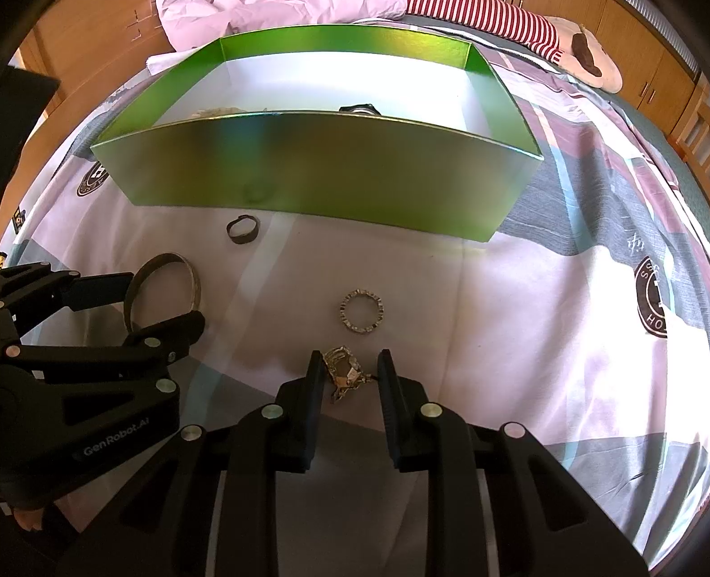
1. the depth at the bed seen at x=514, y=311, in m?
0.138 m.
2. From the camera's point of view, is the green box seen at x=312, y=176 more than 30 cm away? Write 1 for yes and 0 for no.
0
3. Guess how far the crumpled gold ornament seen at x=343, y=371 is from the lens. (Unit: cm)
11.8 cm.
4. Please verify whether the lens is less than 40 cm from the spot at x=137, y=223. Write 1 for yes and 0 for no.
1
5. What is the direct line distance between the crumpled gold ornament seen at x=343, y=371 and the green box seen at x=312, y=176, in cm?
9.5 cm.
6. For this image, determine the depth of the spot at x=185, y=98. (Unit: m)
0.184 m.
